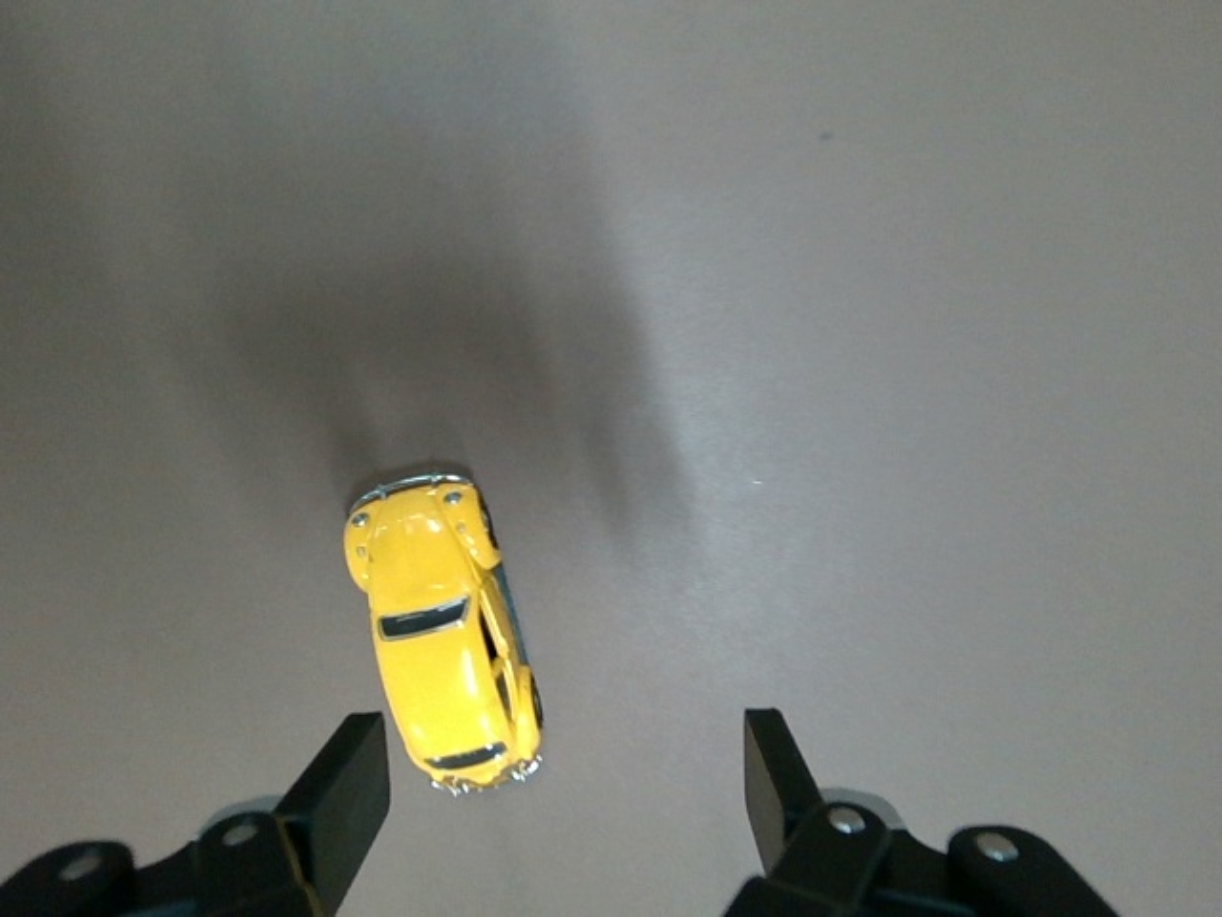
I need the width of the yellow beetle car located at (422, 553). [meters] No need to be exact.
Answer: To grasp the yellow beetle car located at (422, 553), the gripper must open about 0.05 m.
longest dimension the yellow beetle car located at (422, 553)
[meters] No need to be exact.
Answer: A ruler laid along the yellow beetle car located at (422, 553) would read about 0.11 m.
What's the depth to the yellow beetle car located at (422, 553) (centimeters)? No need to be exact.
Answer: The z-distance from the camera to the yellow beetle car located at (422, 553) is 23 cm.
